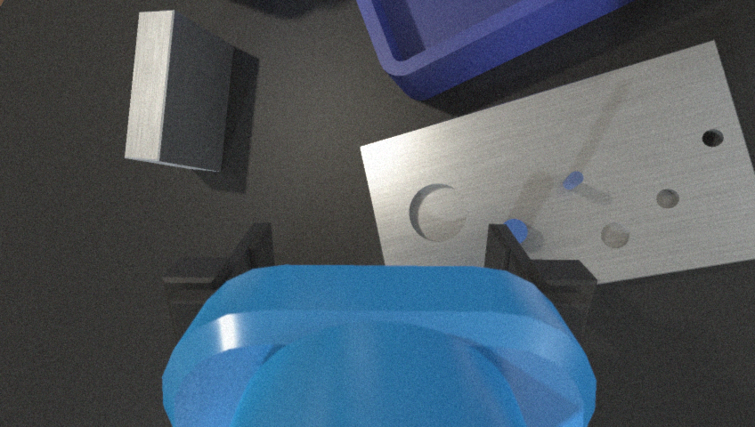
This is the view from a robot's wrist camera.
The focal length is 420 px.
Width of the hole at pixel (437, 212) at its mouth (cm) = 3.0 centimeters
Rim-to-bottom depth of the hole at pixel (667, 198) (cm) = 0.7 centimeters
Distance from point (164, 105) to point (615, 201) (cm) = 22.8 centimeters
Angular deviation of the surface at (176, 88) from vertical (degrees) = 0°
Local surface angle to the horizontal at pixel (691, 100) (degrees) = 0°
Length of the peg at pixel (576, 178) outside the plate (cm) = 2.5 centimeters
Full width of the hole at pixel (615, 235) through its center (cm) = 1.1 centimeters
